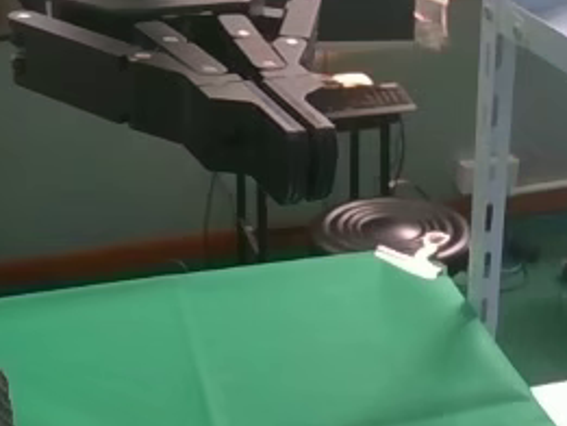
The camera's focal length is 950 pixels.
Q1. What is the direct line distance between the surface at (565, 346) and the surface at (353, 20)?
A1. 77.0 centimeters

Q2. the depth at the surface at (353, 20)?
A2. 193.5 centimeters

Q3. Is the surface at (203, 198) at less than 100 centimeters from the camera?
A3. no

